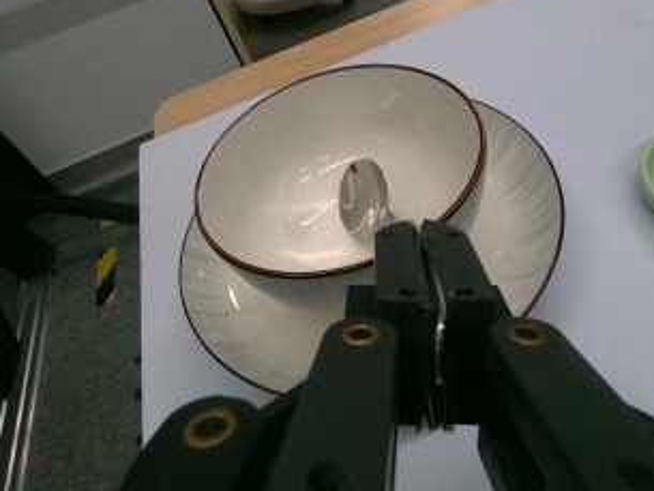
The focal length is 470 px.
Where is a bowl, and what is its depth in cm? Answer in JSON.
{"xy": [382, 112], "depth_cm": 21.4}
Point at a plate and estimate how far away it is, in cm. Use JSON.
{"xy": [260, 335], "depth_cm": 20.8}
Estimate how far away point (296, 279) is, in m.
0.15
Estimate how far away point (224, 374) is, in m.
0.21
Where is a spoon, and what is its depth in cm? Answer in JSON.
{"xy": [367, 217], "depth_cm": 20.3}
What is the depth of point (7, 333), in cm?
104.2
